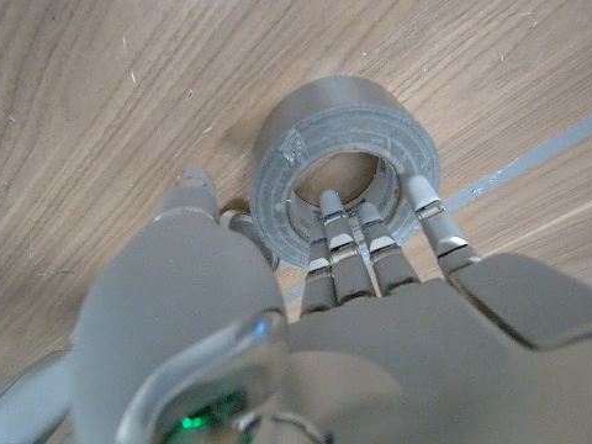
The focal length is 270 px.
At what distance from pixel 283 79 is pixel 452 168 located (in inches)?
6.22

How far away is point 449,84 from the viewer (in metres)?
0.197

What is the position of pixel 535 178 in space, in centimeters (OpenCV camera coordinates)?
(22.0, -3.7, 24.8)

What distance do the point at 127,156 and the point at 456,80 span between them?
0.251 meters

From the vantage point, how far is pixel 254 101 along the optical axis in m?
0.199

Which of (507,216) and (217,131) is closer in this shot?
(217,131)

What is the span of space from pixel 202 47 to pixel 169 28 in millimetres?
20

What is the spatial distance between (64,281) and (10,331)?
0.454 feet

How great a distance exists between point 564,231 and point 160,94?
1.333 ft

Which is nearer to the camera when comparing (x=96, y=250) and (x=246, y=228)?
(x=246, y=228)

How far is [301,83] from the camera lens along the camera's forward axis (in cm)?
19.3

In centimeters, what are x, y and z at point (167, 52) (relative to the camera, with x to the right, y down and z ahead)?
(-8.2, -9.8, 18.0)

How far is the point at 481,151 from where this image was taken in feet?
0.750

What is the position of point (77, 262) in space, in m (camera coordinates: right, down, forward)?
(-0.224, 0.038, 0.283)

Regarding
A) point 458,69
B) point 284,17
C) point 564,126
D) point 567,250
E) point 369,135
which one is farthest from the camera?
point 567,250

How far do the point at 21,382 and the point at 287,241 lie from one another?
6.85 inches

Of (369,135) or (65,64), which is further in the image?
(65,64)

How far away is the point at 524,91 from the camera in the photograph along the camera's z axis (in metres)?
0.202

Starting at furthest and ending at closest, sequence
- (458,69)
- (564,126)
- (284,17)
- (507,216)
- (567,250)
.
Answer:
(567,250) > (507,216) > (564,126) > (458,69) > (284,17)

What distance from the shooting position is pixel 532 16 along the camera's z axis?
0.575ft

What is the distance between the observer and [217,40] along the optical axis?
6.96 inches

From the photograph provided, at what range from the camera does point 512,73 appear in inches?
7.64

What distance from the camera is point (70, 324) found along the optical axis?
34.6 cm
